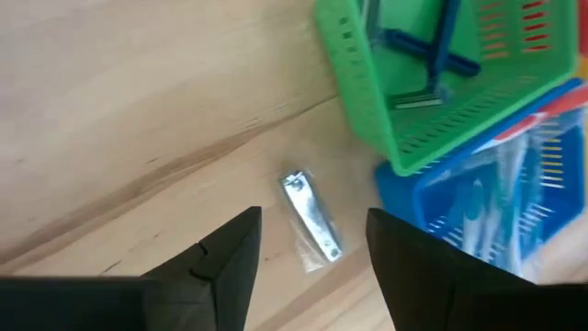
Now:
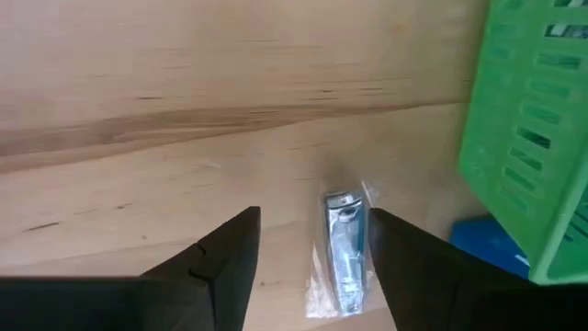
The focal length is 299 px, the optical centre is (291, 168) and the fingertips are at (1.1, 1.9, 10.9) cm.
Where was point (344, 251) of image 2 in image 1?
[308, 211]
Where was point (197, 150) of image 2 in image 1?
[193, 180]
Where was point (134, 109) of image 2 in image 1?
[147, 169]
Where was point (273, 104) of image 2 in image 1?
[228, 136]
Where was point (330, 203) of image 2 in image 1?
[283, 182]
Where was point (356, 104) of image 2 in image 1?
[276, 119]
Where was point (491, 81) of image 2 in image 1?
[344, 74]
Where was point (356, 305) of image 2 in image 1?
[337, 250]
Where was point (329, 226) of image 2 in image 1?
[291, 198]
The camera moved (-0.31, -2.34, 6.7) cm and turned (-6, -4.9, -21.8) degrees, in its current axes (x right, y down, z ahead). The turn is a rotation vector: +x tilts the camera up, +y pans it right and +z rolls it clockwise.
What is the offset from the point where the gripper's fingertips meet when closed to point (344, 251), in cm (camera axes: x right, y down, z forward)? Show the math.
Same point in image 1: (308, 211)
Lens distortion: small
With the camera's turn undone = (308, 211) rotated by (6, 4.9, 21.8) degrees = (322, 188)
Shift in y = 188 - 251 = -63 px
Pixels from centre = 188 - 168 = 20 px
Depth = (focal length × move down - pixels from centre × move ahead) / shift = (299 × (-2.34) - 20 × 6.7) / (-63) = (-699.66 - 134) / (-63) = -833.66 / (-63) = 13.2 cm
Right of the camera = (x - centre x) × depth / focal length = (344 - 291) × 13.2 / 299 = 2.3 cm
Down from the camera = (y - centre y) × depth / focal length = (251 - 168) × 13.2 / 299 = 3.7 cm
From the fingertips = (right, down, depth) - fingertips = (2.3, 3.7, 13.2) - (1.1, 1.9, 10.9) = (1.2, 1.8, 2.3) cm
If I closed now, would that point be between the fingertips? no
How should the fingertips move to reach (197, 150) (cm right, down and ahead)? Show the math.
Same point in image 1: (193, 180)
Lens distortion: small
With the camera's turn undone = (193, 180) rotated by (6, 4.9, 21.8) degrees = (228, 118)
Shift in y = 118 - 150 = -32 px
Pixels from centre = 118 - 168 = -50 px
Depth = (focal length × move down - pixels from centre × move ahead) / shift = (299 × (-2.34) - (-50) × 6.7) / (-32) = (-699.66 - (-335)) / (-32) = -364.66 / (-32) = 11.4 cm
Right of the camera = (x - centre x) × depth / focal length = (197 - 291) × 11.4 / 299 = -3.6 cm
Down from the camera = (y - centre y) × depth / focal length = (150 - 168) × 11.4 / 299 = -0.7 cm
From the fingertips = (right, down, depth) - fingertips = (-3.6, -0.7, 11.4) - (1.1, 1.9, 10.9) = (-4.7, -2.6, 0.5) cm
If I closed now, would that point be between the fingertips? no
